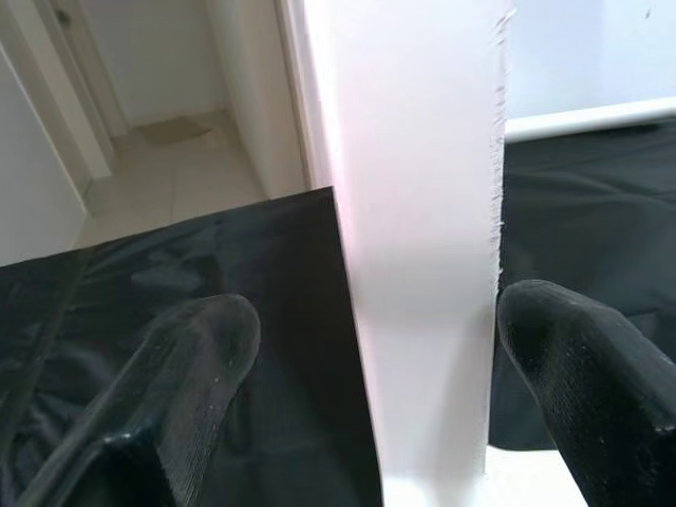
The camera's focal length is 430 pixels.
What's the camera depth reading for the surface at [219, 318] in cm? 8.5 centimeters
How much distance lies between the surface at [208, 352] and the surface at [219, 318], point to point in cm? 1.1 centimeters
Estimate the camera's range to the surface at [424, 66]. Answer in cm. 7.9 centimeters
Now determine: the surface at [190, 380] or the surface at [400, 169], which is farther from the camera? the surface at [400, 169]
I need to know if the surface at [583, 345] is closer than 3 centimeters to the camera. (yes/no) no
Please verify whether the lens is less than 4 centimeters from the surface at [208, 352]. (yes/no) no
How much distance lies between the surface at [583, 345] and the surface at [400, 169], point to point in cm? 4.6 centimeters
